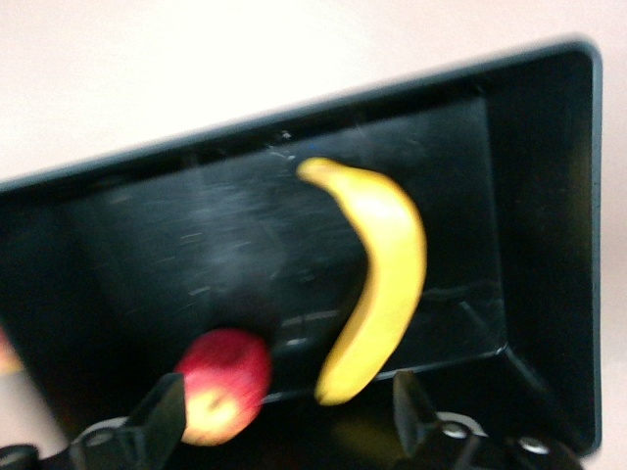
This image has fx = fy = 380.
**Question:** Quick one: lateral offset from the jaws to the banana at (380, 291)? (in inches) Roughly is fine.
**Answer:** Right by 2 inches.

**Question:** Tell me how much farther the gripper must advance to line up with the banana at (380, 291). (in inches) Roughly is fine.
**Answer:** Roughly 4 inches.

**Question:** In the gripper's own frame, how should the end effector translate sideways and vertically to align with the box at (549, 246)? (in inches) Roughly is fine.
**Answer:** Right by 6 inches, then up by 2 inches.

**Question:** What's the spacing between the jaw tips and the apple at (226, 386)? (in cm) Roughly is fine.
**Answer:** Roughly 11 centimetres.

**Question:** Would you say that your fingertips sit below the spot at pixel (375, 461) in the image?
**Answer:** No.

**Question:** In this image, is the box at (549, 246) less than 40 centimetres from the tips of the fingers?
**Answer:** Yes.

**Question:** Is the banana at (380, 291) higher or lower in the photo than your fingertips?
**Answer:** Higher.

